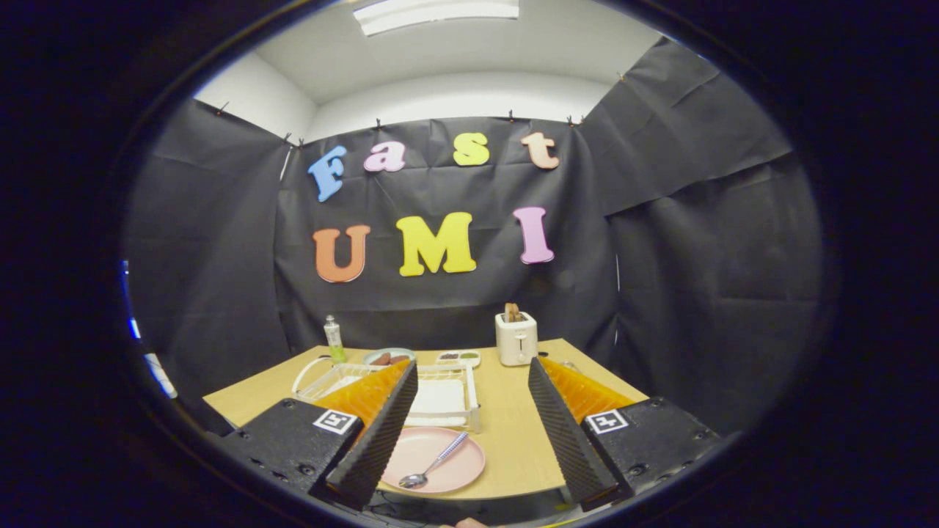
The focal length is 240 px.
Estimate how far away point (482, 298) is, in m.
1.06
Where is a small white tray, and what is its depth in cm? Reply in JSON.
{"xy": [458, 358], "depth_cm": 78.9}
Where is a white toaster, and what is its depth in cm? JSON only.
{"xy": [516, 336], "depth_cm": 71.0}
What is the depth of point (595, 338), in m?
1.07
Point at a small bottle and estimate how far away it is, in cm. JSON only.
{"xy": [334, 338], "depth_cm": 72.3}
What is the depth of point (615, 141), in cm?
87.5
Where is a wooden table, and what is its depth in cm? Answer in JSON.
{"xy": [514, 433], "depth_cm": 33.6}
